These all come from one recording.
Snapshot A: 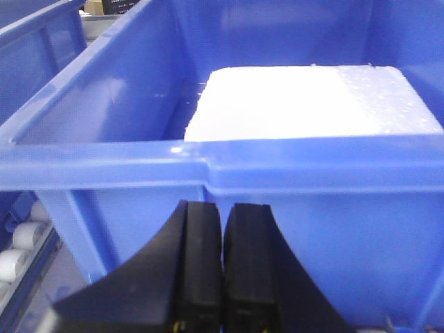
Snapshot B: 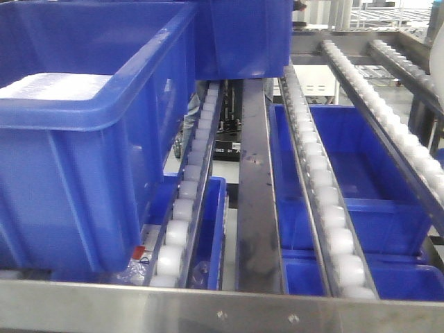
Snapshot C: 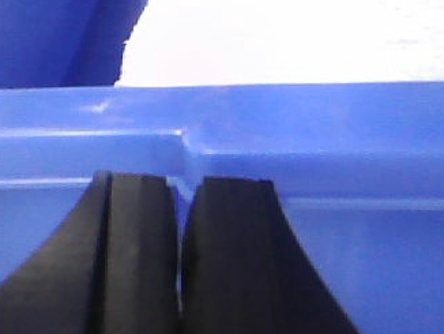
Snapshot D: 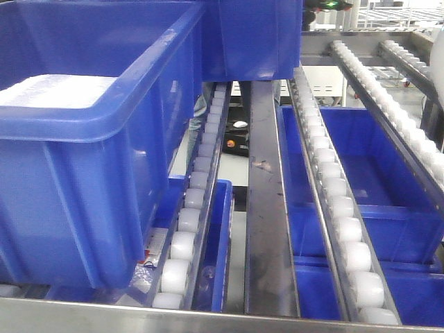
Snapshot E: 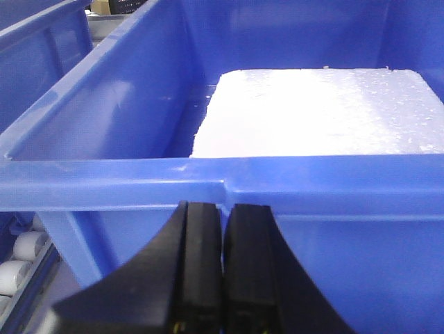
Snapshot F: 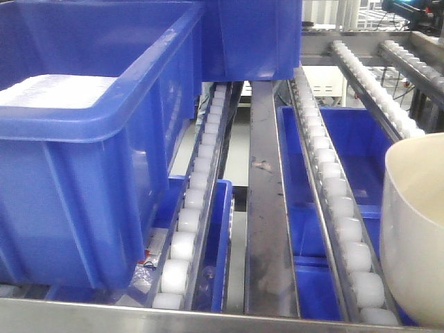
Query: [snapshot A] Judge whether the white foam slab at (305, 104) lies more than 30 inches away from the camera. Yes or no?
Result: No.
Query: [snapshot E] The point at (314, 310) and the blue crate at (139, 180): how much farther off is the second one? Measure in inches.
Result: ~2.9 inches.
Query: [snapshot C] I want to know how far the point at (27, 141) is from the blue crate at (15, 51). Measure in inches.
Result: ~8.1 inches.
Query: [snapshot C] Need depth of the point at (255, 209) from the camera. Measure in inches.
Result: ~4.2 inches.
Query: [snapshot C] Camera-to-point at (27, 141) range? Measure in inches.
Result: ~5.5 inches.
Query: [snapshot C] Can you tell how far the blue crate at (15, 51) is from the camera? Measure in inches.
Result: ~13.0 inches.
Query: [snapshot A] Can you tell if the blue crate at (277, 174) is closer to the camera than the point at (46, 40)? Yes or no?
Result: Yes.
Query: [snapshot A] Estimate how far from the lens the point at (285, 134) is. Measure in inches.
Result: ~13.1 inches.
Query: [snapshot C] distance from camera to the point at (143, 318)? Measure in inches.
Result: ~3.4 inches.
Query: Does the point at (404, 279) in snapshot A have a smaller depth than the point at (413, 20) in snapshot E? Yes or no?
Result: Yes.
